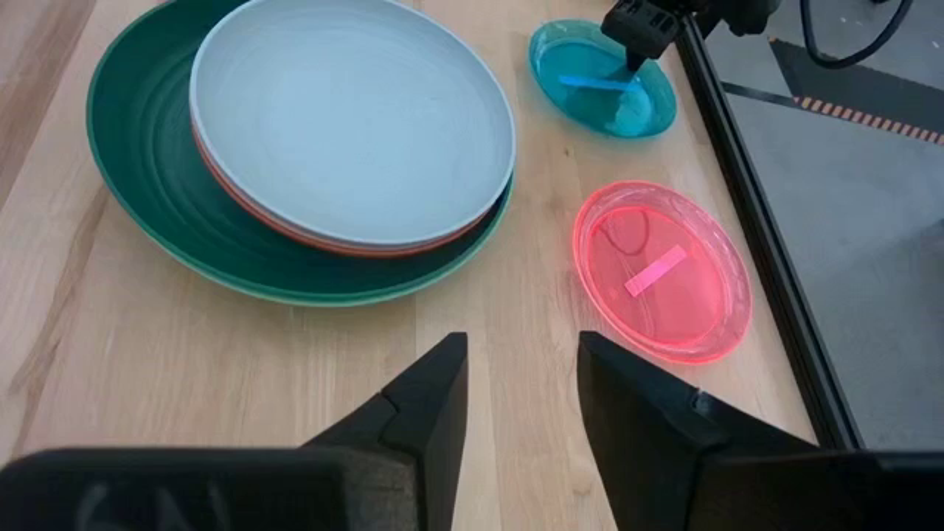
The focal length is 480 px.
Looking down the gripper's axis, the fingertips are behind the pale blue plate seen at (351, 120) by 0.220 m.
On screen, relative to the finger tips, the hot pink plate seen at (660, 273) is higher.
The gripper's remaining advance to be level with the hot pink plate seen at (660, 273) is 0.250 m.
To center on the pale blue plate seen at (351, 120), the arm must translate left.
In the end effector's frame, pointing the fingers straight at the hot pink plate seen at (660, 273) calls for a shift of 0.133 m to the right and 0.077 m down.
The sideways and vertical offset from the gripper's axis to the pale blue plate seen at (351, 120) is 0.088 m to the left and 0.039 m up.
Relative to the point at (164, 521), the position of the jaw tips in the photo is higher.
